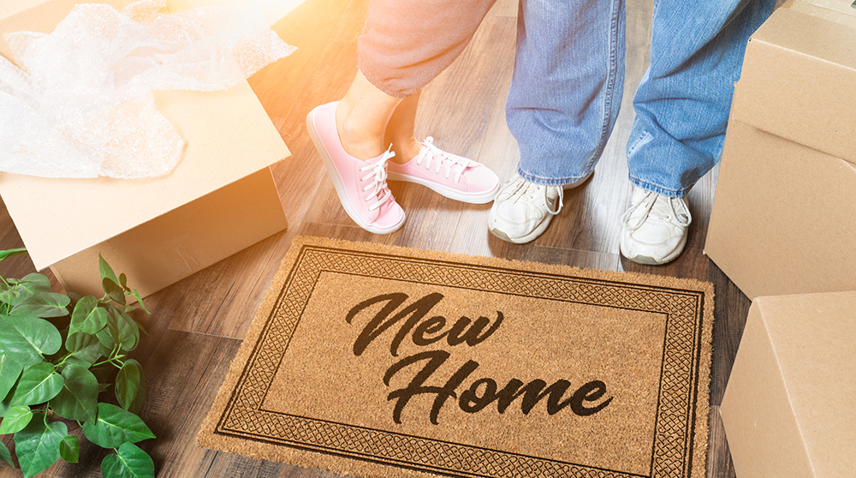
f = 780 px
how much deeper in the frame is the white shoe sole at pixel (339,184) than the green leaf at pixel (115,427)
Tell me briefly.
30.4 centimeters.
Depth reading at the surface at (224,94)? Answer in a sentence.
I'd estimate 114.7 centimeters.
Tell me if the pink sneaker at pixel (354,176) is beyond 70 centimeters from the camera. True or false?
True
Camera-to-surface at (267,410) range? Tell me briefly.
Somewhere near 116.4 centimeters.
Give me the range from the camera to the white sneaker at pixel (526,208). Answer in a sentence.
It's roughly 131.7 centimeters from the lens.
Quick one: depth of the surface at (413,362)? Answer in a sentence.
It's about 119.6 centimeters away.
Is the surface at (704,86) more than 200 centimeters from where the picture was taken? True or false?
False
